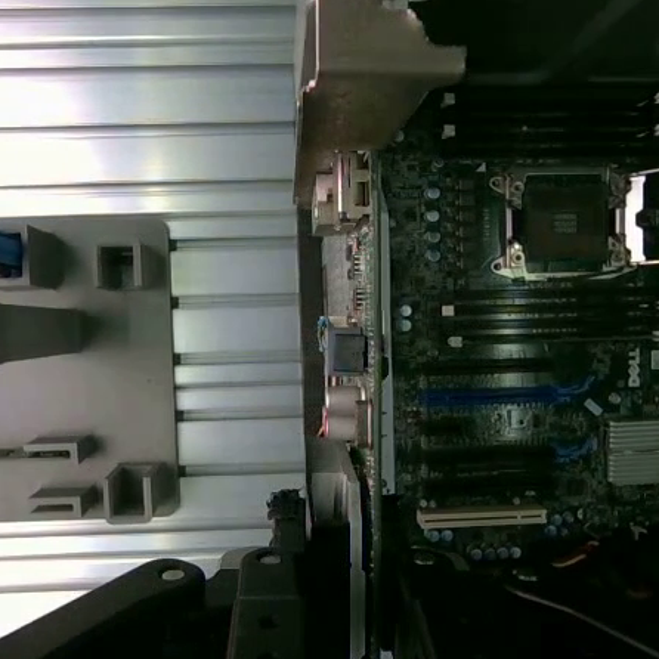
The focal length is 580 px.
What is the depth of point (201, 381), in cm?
41.0
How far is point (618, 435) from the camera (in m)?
0.398
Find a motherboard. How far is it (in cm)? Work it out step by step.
Location: (578, 368)
Endpoints: (574, 93), (577, 536)
Size in pixels = sqrt((577 - 574)^2 + (536 - 93)^2) = 443 px
True size ≈ 30.4 cm
Distance from the camera = focal length * true size / size in pixels = 580 * 30.4 / 443 = 39.8 cm
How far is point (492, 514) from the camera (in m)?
0.392
